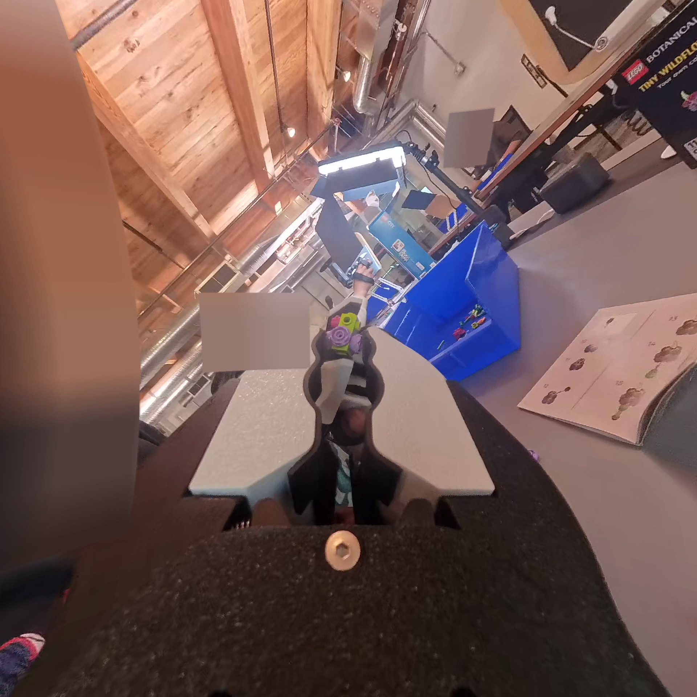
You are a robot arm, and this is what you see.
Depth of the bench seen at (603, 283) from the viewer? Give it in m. The image puts the bench seen at (603, 283) at a depth of 0.294 meters.
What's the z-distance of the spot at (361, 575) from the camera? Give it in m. The depth of the spot at (361, 575) is 0.047 meters.
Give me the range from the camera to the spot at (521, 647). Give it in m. In camera coordinates, the spot at (521, 647) has a depth of 0.040 meters.
